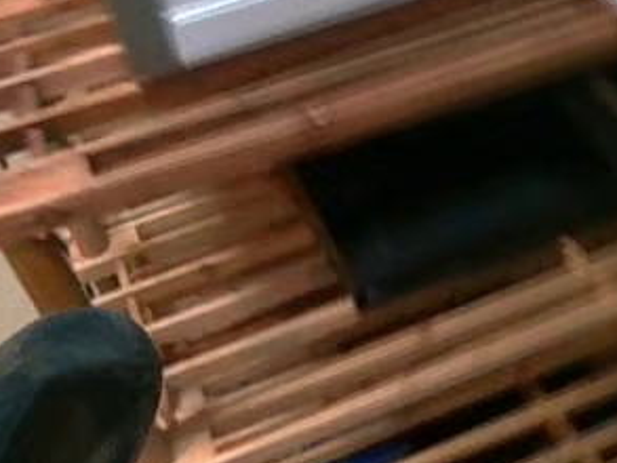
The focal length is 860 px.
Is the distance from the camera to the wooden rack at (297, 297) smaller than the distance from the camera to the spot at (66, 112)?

No

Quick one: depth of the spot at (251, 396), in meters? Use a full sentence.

From the viewpoint of this photo, the spot at (251, 396) is 0.488 meters away.

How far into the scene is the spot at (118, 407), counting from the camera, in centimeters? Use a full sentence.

The estimated depth of the spot at (118, 407) from the camera is 9.1 centimeters.

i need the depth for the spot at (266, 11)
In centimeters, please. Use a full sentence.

The spot at (266, 11) sits 38.7 centimeters from the camera.

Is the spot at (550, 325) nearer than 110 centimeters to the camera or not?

Yes

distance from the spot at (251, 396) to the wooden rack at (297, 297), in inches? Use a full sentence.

A straight line from the spot at (251, 396) to the wooden rack at (297, 297) would be 3.3 inches long.

